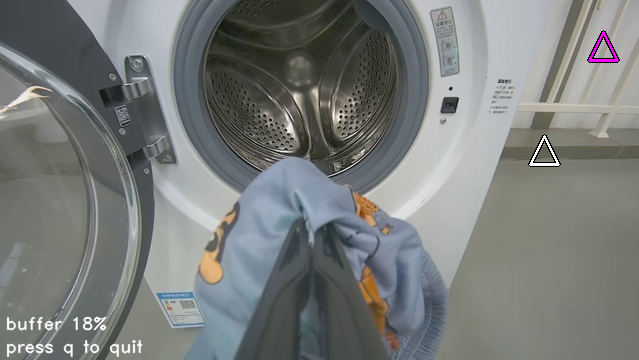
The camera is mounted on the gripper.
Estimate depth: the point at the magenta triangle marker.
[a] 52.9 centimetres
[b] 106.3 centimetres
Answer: b
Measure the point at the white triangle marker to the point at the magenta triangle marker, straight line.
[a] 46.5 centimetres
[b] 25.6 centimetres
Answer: a
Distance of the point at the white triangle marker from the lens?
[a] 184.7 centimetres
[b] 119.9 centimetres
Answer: b
